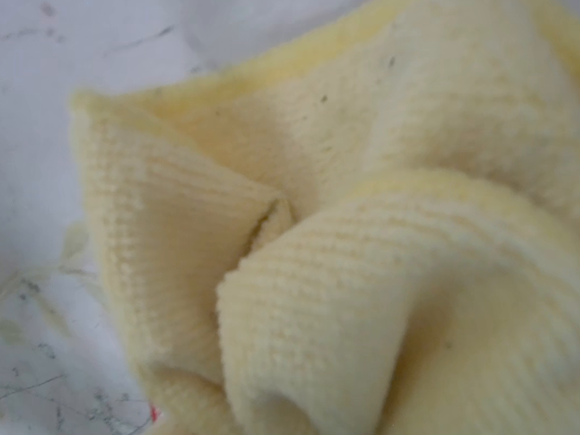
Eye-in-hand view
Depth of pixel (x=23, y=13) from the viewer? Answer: Depth: 124 millimetres.
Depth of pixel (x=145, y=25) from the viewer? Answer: Depth: 103 millimetres.
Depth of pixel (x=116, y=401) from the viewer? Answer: Depth: 159 millimetres.
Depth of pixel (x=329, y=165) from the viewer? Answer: Depth: 76 millimetres.
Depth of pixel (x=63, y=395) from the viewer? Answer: Depth: 179 millimetres.
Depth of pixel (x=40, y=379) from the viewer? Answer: Depth: 186 millimetres.
